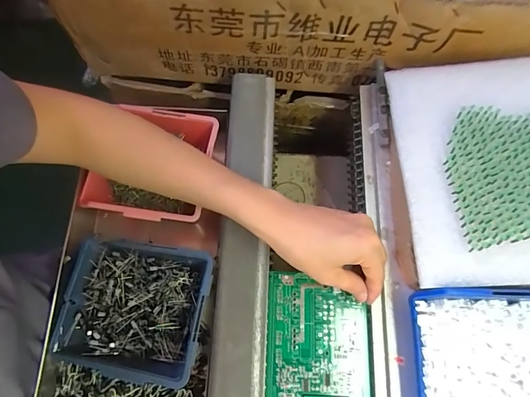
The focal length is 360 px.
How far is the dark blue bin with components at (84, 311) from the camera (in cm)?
34.8
